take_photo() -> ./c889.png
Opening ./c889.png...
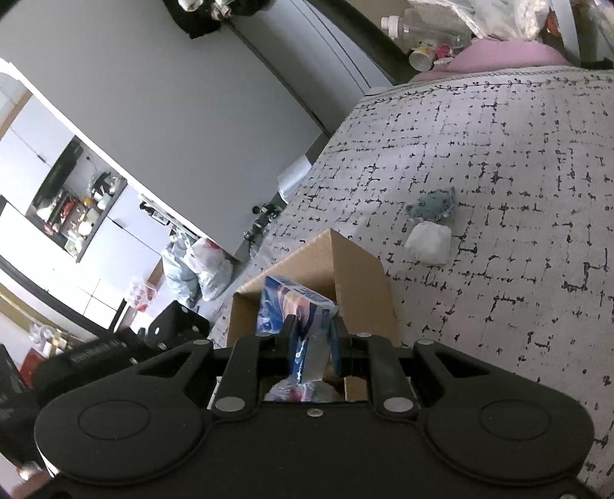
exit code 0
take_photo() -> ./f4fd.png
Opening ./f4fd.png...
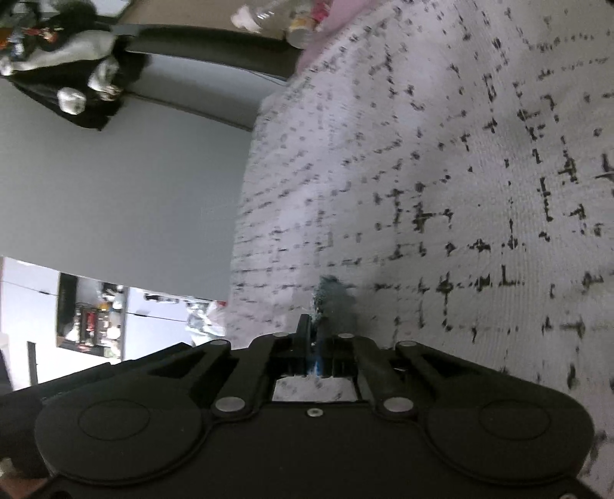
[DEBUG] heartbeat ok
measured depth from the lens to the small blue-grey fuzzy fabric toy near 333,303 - 22.9cm.
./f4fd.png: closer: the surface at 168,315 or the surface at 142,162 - The surface at 142,162.
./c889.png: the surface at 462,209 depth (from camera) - 29.1cm.
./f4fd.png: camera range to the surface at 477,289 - 12.8cm.
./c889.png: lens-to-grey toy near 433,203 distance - 29.4cm.
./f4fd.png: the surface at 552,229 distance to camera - 9.4cm.
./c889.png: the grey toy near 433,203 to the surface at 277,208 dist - 112.8cm.
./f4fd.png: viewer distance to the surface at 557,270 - 8.9cm.
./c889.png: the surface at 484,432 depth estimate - 4.1cm.
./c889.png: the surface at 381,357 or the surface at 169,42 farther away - The surface at 169,42.
